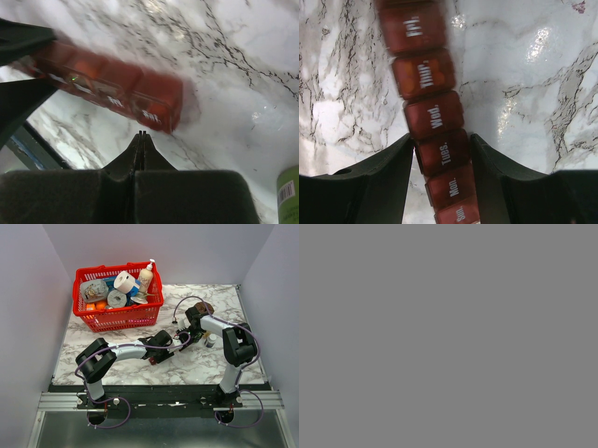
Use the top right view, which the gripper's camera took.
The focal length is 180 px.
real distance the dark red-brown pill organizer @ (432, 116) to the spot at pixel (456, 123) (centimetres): 2
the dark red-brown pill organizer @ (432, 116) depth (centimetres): 13
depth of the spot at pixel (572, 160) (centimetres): 15
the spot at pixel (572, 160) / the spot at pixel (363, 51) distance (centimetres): 19
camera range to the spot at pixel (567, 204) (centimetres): 3
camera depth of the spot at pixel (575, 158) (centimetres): 15
